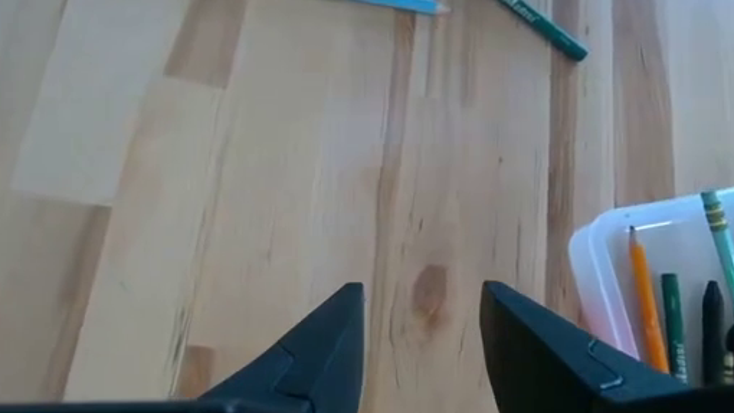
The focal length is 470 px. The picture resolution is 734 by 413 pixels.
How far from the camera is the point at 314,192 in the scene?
23.6cm

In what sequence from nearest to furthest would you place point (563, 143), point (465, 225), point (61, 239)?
point (61, 239) < point (465, 225) < point (563, 143)

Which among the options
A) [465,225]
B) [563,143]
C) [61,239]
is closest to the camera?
[61,239]

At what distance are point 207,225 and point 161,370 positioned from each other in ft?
0.22

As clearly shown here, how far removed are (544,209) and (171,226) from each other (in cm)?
19.5

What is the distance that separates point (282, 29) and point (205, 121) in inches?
2.62

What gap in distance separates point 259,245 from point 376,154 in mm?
76

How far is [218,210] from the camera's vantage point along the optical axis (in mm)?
224

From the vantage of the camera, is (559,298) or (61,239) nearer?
(61,239)

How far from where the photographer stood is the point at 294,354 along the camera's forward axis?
0.230 feet

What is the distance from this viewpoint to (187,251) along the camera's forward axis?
0.711 ft

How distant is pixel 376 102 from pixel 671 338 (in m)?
0.21

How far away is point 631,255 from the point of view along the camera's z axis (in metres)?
0.26

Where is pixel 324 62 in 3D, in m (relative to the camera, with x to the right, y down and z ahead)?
(-0.023, -0.077, 0.254)

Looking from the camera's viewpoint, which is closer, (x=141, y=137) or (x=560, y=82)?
(x=141, y=137)

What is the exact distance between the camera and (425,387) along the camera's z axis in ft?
0.73

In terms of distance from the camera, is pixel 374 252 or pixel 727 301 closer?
pixel 374 252

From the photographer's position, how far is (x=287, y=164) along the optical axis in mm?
236

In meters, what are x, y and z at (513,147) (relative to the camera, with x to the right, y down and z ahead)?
(0.083, -0.033, 0.265)

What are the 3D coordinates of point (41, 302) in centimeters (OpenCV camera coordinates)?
(-13.9, 4.1, 20.0)

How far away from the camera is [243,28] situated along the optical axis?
0.818 feet

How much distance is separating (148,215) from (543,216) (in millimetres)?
203

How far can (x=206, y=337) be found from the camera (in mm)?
209
